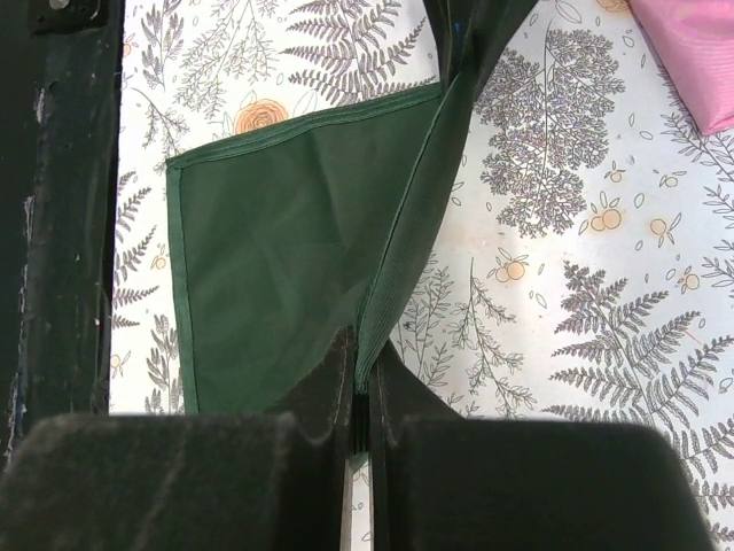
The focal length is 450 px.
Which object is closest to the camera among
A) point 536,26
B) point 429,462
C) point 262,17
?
point 429,462

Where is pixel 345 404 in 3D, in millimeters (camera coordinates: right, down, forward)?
(-4, 23, 85)

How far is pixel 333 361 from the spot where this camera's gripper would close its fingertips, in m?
0.039

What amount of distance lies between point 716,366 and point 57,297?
0.415 meters

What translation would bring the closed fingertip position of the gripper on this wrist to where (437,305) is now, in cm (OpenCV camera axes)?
(4.2, -0.4, 11.4)

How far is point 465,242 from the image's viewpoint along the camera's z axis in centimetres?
26.6

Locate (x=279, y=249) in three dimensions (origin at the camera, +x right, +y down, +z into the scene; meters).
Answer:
(-0.057, -0.020, 0.289)

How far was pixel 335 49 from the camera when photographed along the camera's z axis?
30.3cm

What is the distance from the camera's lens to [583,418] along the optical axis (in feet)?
0.784

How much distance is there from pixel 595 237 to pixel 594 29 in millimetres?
128

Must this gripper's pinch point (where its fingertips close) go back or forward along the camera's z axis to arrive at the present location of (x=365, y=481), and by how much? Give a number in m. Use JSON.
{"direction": "back", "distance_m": 0.039}

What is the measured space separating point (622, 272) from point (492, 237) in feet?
0.237

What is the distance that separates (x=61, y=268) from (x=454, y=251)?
0.281m

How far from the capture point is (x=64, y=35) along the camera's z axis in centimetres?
35.9

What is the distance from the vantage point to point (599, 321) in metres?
0.244

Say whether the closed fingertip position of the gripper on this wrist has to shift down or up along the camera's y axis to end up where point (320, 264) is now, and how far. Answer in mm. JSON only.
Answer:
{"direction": "up", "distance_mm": 29}

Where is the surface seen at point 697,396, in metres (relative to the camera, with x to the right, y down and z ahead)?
(0.170, 0.060, 0.229)

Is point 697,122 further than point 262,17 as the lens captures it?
No

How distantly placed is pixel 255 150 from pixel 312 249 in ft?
0.267

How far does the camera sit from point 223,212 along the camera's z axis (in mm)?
302

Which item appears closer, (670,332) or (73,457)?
(73,457)

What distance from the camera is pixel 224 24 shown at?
0.326m

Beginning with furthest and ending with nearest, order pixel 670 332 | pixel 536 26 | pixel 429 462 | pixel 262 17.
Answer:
pixel 262 17, pixel 536 26, pixel 670 332, pixel 429 462

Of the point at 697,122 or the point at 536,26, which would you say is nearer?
the point at 697,122

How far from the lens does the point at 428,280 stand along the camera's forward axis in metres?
0.267

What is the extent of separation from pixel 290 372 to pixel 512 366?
0.129 metres

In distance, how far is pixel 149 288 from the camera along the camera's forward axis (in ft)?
1.006
